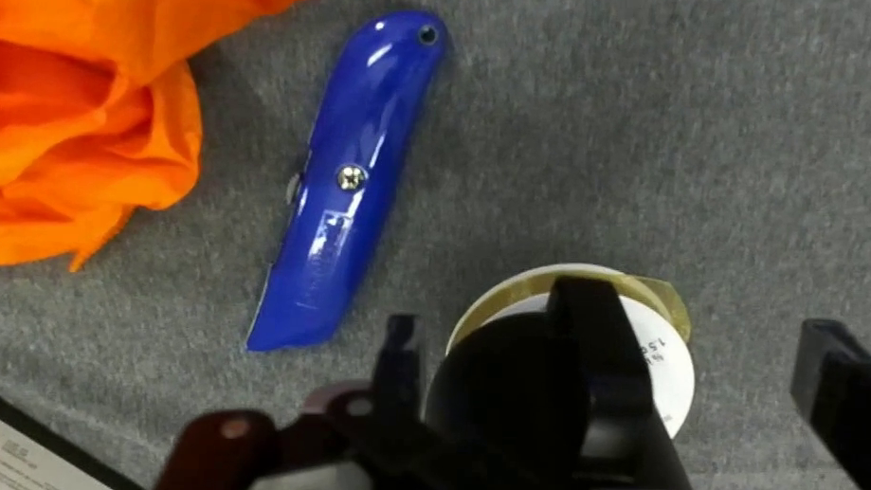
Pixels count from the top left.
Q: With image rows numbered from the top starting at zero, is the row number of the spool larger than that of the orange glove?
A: yes
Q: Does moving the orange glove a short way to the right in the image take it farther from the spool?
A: no
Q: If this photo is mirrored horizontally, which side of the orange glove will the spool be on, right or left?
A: left
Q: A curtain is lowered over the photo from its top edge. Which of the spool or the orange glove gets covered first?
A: the orange glove
